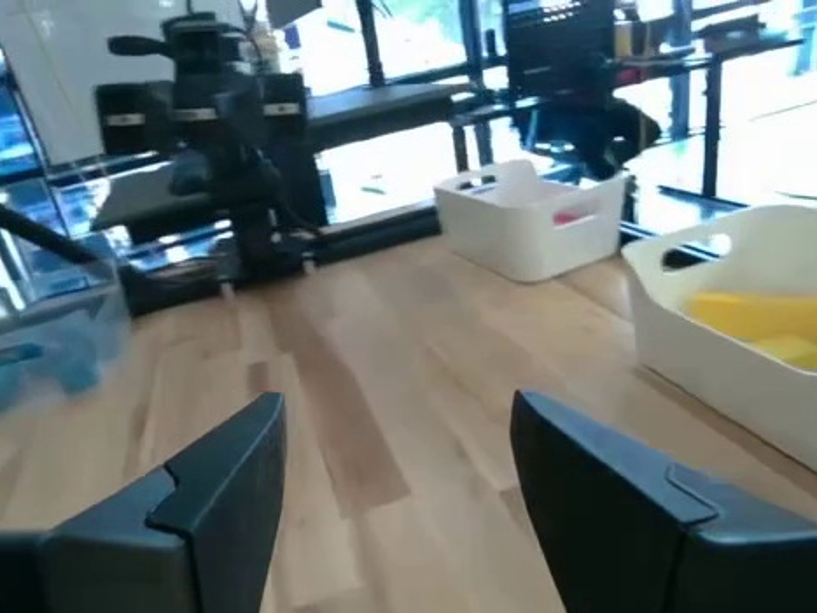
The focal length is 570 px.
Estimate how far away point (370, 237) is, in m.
0.772
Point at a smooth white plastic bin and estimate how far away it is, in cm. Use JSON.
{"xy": [529, 226], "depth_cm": 54.0}
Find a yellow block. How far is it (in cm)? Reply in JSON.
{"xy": [751, 316], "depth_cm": 38.8}
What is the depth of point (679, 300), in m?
0.417
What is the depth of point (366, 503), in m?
0.339
